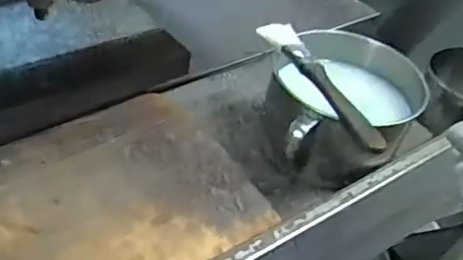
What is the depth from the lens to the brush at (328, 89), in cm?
49.4
